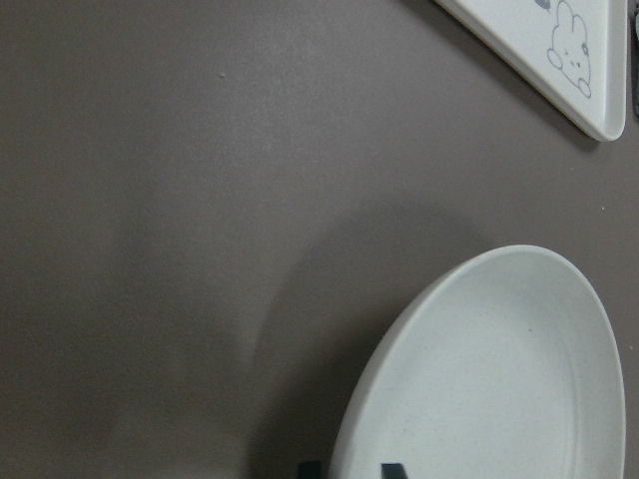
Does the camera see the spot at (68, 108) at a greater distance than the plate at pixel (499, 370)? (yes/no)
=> No
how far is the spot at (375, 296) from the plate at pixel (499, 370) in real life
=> 3.1 in
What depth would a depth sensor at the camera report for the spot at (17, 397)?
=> 4.9 in
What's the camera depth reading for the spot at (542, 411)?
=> 9.7 in
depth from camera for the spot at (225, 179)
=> 6.6 in
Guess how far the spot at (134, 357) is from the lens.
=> 5.6 in
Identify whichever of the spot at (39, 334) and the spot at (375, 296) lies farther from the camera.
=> The spot at (375, 296)
